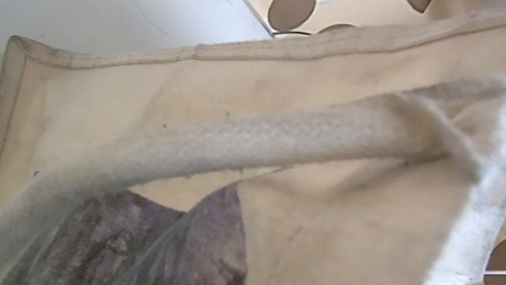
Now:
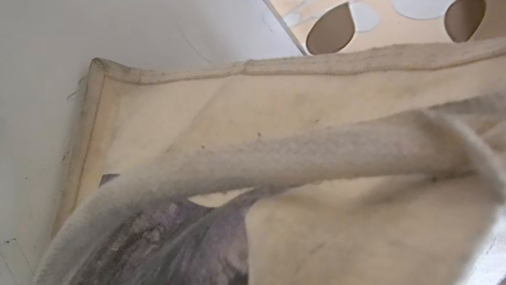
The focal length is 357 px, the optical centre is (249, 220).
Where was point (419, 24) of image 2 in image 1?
out of view
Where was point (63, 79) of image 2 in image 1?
[2, 49]
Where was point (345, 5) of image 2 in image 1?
out of view
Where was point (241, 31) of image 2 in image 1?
[199, 3]
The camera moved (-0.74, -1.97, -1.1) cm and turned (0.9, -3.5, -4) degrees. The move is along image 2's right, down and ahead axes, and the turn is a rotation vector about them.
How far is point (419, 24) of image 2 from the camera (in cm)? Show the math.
Same point in image 1: out of view, so can't triangulate
Depth ≈ 52.0 cm
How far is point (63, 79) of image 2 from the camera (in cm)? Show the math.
Same point in image 1: (2, 49)
Lens distortion: small, but non-square pixels can throw off triangulation
Depth ≈ 27.4 cm
